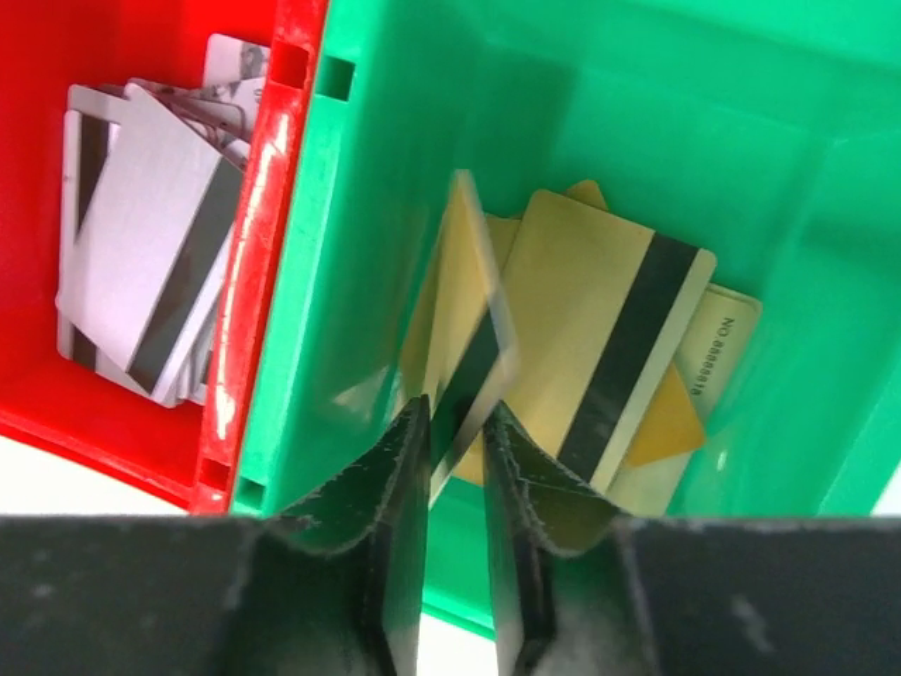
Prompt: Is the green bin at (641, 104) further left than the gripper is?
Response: No.

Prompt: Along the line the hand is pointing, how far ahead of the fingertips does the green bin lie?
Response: Roughly 0.074 m.

